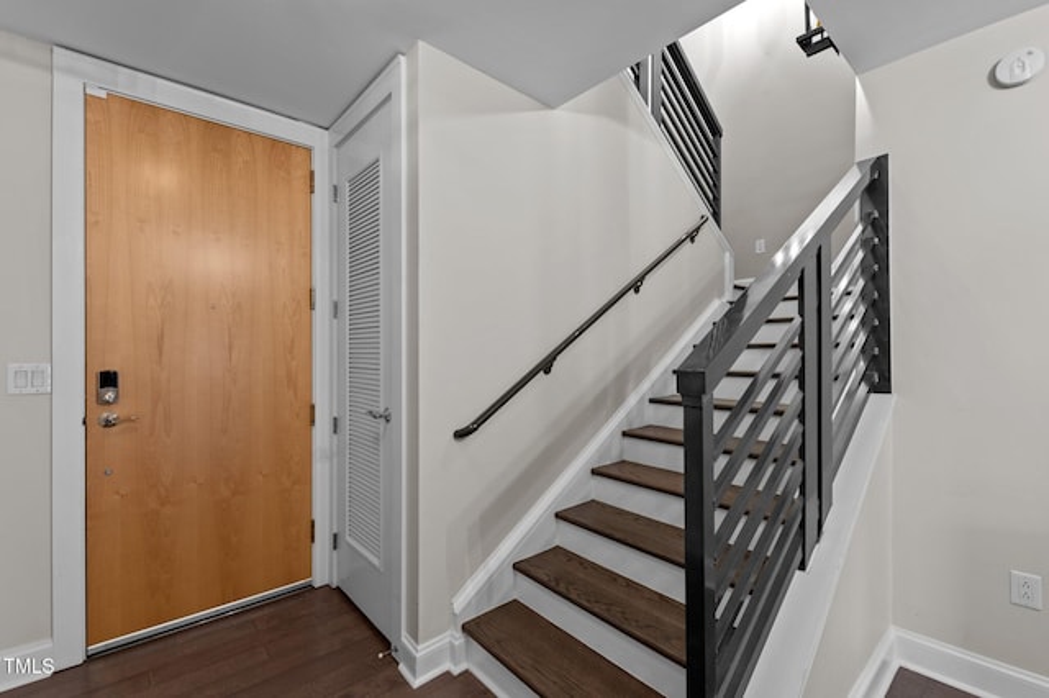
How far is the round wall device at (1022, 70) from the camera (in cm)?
172.6
